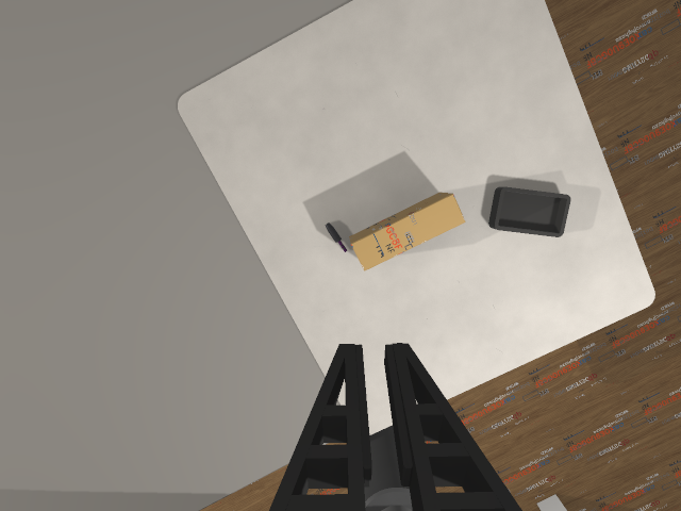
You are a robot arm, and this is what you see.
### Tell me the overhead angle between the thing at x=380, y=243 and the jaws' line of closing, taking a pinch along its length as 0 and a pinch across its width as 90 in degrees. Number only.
26

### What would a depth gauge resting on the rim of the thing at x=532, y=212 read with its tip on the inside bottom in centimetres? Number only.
1.3

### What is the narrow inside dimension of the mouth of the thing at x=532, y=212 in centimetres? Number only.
3.6

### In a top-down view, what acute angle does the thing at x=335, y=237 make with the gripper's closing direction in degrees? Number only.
56

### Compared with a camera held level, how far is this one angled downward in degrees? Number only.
80

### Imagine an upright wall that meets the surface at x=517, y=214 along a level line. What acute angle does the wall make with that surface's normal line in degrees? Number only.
0

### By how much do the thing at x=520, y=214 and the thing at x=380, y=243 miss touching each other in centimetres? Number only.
4.1

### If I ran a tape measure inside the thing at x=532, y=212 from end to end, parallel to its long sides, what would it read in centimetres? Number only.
6.5

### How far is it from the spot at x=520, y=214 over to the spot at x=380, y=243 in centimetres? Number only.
16.2

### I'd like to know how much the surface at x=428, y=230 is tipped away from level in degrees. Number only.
0

